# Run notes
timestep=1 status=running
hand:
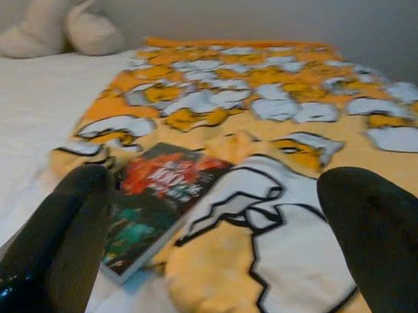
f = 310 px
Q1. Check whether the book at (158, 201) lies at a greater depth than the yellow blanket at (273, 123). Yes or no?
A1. No.

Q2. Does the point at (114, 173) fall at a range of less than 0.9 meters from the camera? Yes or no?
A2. Yes.

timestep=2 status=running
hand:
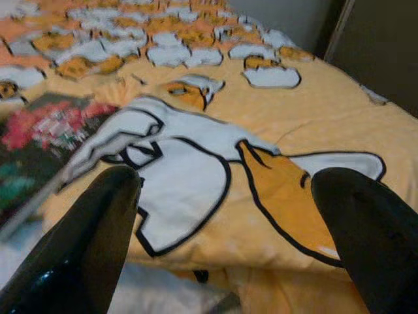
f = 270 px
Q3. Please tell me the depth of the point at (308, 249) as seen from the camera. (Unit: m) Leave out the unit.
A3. 0.219

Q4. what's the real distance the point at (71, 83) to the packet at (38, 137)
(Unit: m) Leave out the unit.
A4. 0.169

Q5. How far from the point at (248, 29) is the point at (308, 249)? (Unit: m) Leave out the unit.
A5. 0.767

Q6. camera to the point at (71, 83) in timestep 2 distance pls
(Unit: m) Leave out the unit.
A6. 0.448

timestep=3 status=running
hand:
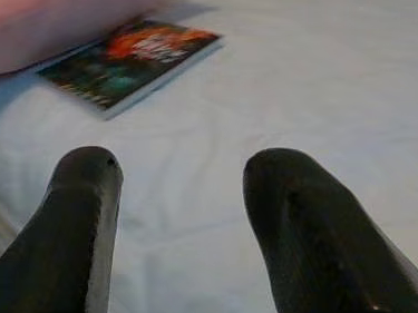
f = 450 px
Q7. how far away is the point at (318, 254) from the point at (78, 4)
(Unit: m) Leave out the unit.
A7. 0.520

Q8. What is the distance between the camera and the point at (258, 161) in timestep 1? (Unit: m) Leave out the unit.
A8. 0.370

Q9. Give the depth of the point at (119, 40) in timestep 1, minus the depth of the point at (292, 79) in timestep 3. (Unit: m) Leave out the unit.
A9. 0.706

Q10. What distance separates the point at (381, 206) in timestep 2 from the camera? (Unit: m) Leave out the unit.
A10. 0.070

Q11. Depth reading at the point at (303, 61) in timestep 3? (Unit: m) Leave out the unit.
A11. 0.497

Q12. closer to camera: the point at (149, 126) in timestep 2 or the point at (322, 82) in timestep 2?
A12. point at (149, 126) in timestep 2

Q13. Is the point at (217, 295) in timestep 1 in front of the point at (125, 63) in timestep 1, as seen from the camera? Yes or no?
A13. Yes.

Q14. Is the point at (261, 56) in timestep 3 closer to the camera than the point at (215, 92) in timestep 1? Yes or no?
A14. Yes.

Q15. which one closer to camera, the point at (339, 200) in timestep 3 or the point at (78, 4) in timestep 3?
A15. point at (339, 200) in timestep 3

